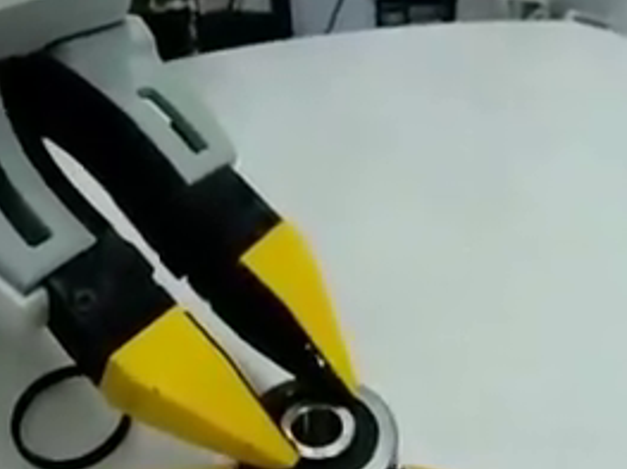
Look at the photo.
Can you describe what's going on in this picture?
A gripper with yellow-tipped fingers reaches in from the left over a pale table, its tips at a round object with a shiny metal ring in the middle. A thin black ring lies at the lower left, and the rest of the table looks mostly clear. Some dark items can be seen in the background beyond the table's far edge.
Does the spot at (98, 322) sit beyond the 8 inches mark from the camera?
no
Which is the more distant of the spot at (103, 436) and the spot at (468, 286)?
the spot at (468, 286)
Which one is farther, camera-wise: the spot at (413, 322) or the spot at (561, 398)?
the spot at (413, 322)
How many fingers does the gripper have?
Two fingers.
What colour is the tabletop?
The tabletop is white.
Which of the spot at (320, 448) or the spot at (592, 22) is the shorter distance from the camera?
the spot at (320, 448)
